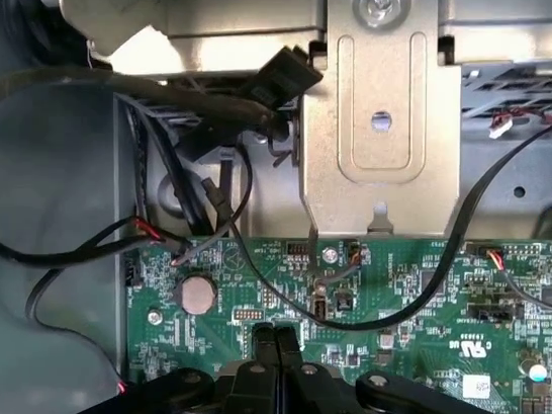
Query: Assuming they are the same real size, which would fill less of this camera's frame, the metal bracket or the round coin battery at x=197, y=295?
Result: the round coin battery
Query: If the true camera distance of the round coin battery at x=197, y=295 were mistakenly recorded as the distance of the metal bracket, would the recorded value for the metal bracket be too high or too low?
Result: too high
Query: Passing an item from the spot of the metal bracket to the spot of the round coin battery at x=197, y=295, which image direction does it move: right or left?
Result: left
Query: Which way should I push the metal bracket to get it closer to the round coin battery at x=197, y=295: right or left, from the camera's view?
Result: left
